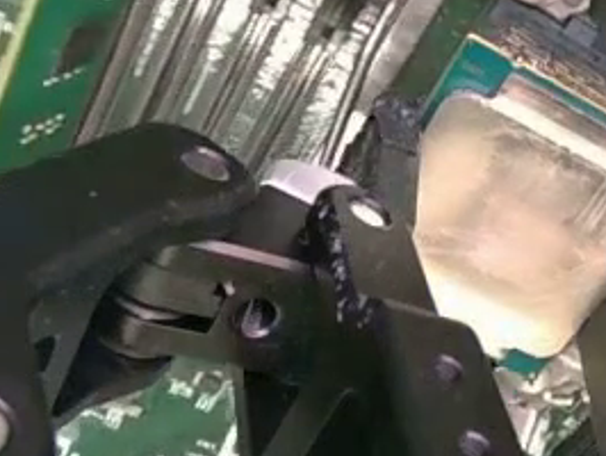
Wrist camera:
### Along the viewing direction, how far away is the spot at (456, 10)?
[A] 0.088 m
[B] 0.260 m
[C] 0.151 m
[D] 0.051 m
[C]

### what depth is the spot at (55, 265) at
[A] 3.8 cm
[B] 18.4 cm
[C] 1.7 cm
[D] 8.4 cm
[D]

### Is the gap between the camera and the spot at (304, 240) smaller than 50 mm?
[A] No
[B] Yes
[A]

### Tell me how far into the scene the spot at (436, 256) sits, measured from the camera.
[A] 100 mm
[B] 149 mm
[B]

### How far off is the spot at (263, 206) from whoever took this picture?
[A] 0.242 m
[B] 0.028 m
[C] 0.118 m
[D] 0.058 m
[C]

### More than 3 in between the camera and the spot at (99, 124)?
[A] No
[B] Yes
[B]

